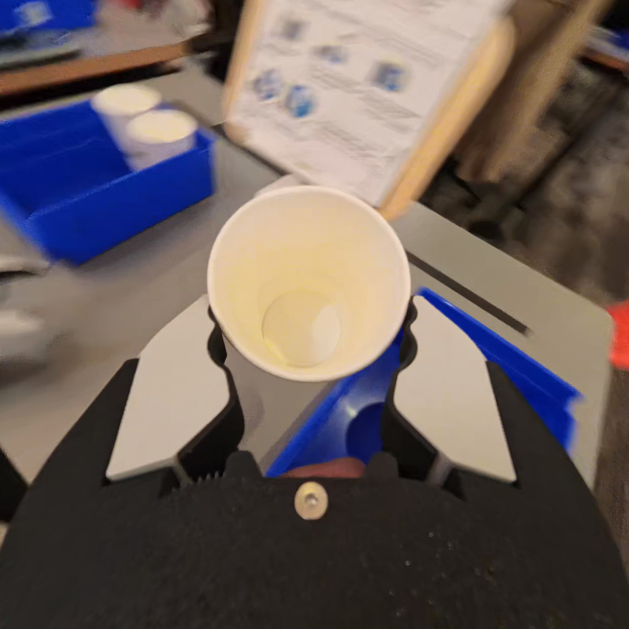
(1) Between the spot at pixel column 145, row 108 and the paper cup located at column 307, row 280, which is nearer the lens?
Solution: paper cup located at column 307, row 280
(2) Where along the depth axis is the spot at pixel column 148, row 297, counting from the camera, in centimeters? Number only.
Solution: 40.3
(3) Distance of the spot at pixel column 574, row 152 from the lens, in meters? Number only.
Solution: 1.718
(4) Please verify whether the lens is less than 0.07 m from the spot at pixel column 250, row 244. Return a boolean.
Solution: False
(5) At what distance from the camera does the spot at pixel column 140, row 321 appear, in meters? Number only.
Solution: 0.383
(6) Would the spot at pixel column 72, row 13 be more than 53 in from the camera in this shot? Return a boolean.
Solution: False
